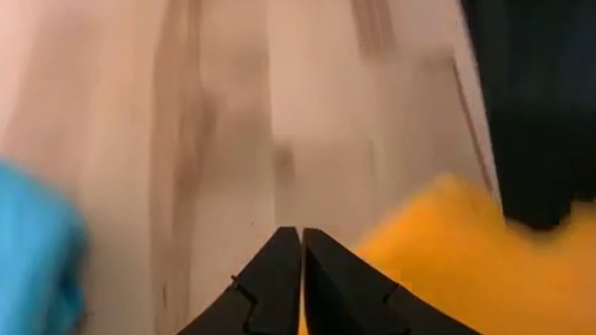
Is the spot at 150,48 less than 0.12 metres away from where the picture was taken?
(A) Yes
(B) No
B
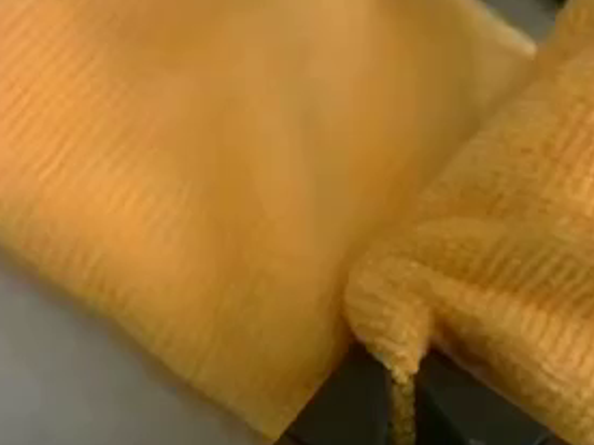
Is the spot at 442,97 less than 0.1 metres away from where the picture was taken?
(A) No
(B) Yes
A
